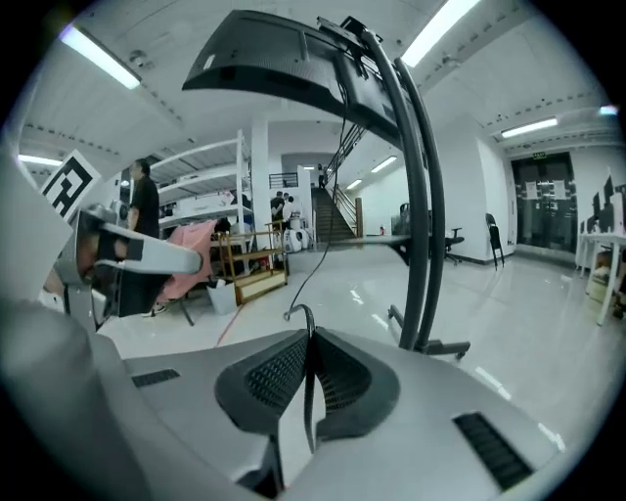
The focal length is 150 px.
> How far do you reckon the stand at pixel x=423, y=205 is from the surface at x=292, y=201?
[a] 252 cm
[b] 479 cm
b
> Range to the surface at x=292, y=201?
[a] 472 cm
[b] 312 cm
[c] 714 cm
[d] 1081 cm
a
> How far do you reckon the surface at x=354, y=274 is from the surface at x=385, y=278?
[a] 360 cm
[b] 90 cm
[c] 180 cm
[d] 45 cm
d
